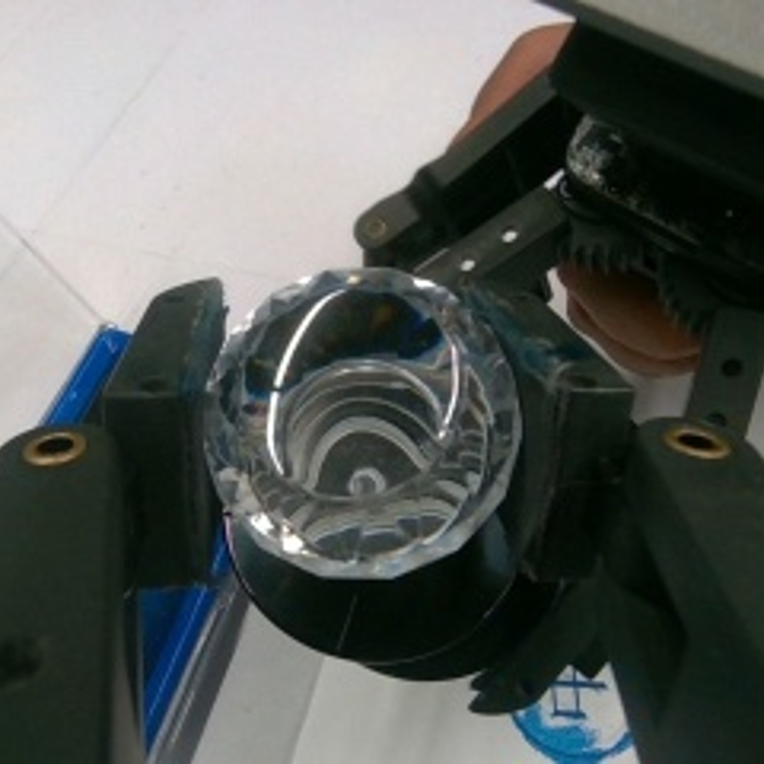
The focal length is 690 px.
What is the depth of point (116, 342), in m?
0.261
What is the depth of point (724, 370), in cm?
12.7
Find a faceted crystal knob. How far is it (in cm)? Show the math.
Pixel: (345, 424)
Endpoints: (362, 268), (362, 577)
Span in pixels = 577 - 268 = 309 px
Physical span ≈ 4.1 cm
Depth = focal length * physical span / span in pixels = 690 * 4.1 / 309 = 9.2 cm
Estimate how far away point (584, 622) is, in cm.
12.2
